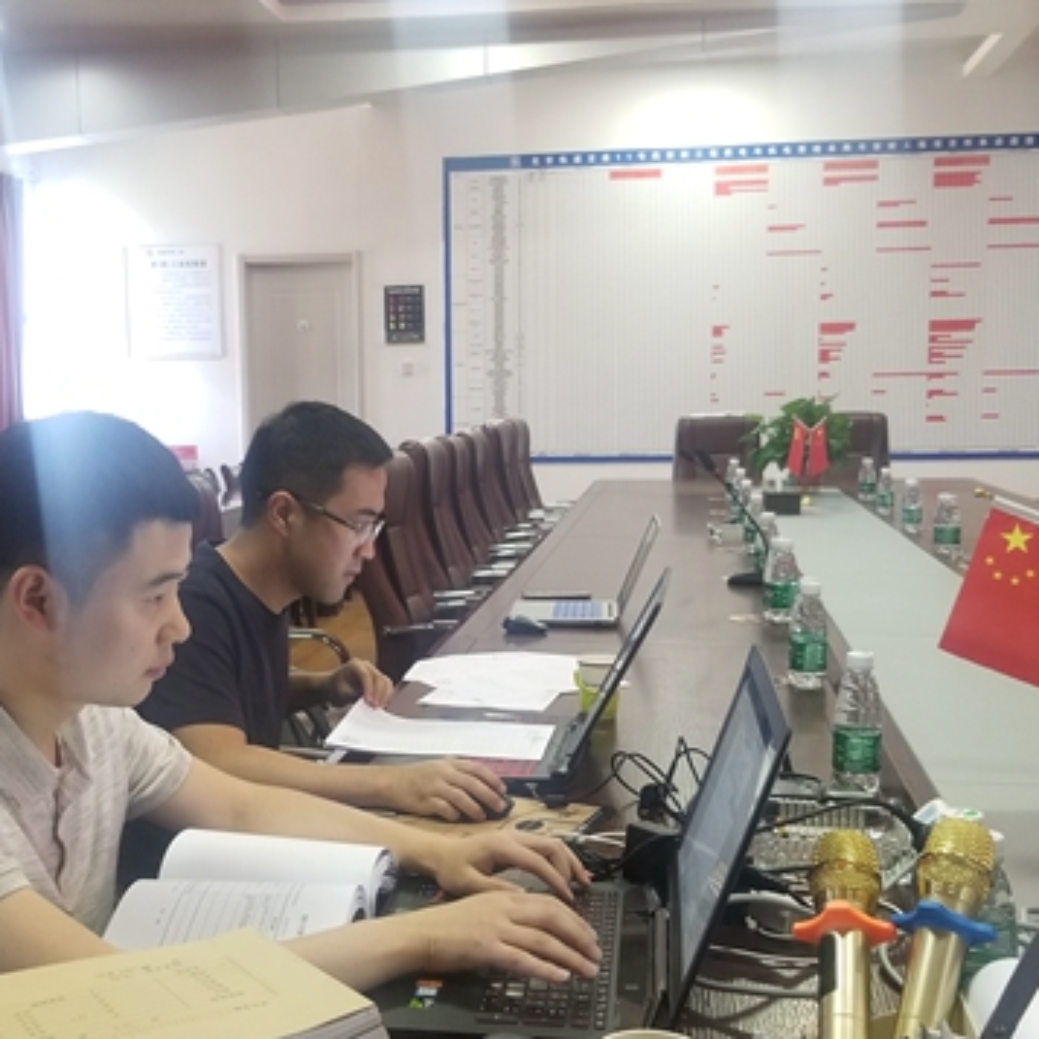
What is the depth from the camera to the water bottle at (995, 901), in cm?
126.9
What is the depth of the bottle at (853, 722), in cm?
196.2
